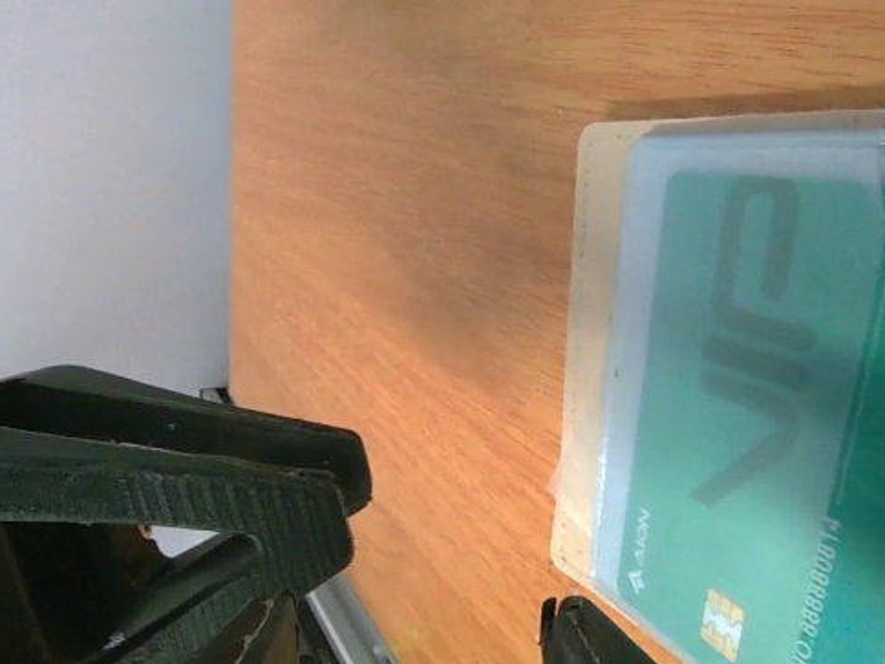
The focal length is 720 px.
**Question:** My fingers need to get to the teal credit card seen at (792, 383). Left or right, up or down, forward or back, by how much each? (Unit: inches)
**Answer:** Move 2.2 in to the right, 0.9 in up and 1.1 in forward.

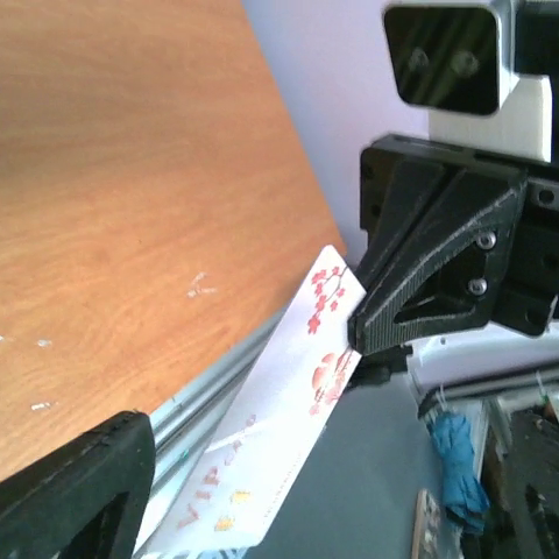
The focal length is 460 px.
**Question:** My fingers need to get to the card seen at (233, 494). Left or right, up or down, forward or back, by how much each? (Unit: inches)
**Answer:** Move 1.0 in to the left, 1.5 in down and 0.6 in forward.

